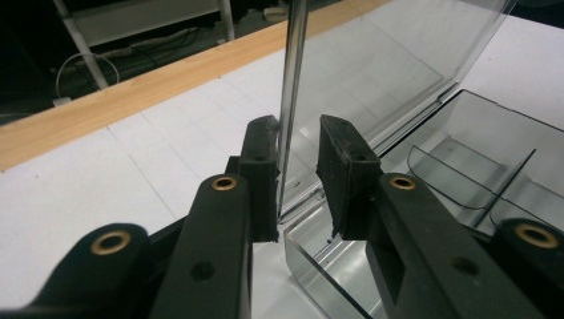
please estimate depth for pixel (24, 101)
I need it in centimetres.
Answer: around 130.7 cm
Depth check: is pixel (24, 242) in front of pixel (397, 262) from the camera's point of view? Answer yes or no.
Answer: no
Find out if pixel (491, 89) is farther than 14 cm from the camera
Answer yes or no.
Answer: yes
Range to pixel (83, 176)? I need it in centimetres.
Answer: around 22.0 cm
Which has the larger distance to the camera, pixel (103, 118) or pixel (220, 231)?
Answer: pixel (103, 118)
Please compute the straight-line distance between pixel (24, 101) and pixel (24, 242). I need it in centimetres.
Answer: around 154.4 cm
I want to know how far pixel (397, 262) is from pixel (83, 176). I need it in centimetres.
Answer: around 23.5 cm
